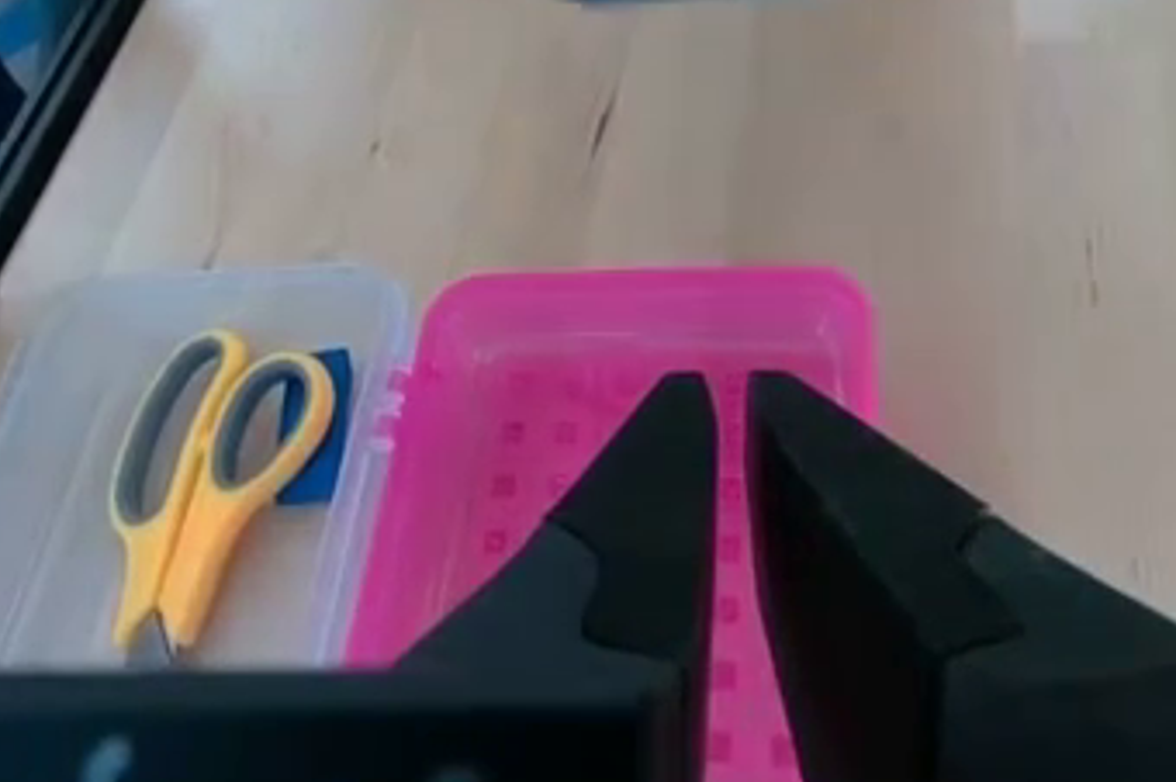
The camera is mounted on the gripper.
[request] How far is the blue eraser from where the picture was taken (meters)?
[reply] 0.348m
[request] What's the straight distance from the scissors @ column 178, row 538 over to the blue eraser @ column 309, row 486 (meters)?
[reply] 0.041m
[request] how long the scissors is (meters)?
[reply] 0.086m
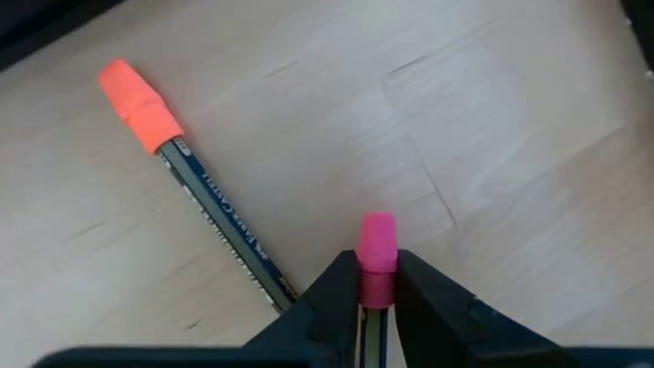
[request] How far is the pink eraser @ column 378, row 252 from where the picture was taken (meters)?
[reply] 0.098m
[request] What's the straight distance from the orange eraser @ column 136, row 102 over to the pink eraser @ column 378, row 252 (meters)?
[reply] 0.075m
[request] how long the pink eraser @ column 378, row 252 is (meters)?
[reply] 0.026m
